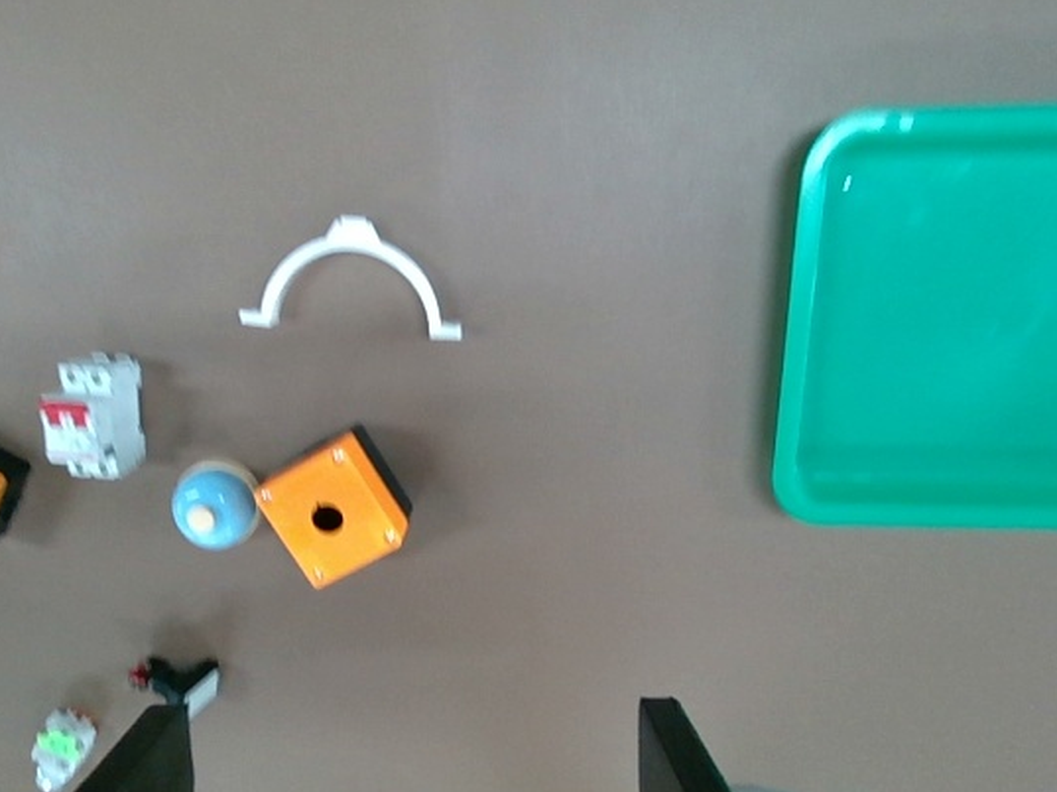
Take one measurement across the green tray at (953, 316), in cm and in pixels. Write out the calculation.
Physical size ~ 26.7 cm
Edge pixels: (931, 107), (931, 527)
Size in pixels = 527 - 107 = 420 px
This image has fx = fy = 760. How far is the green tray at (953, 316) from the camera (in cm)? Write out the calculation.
Depth = focal length * physical size / size in pixels = 760 * 26.7 / 420 = 48.3 cm
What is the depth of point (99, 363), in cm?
53.3
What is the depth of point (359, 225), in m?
0.501
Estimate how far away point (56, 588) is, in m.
0.612
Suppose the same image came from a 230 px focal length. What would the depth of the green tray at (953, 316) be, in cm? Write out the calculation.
Depth = focal length * physical size / size in pixels = 230 * 26.7 / 420 = 14.6 cm
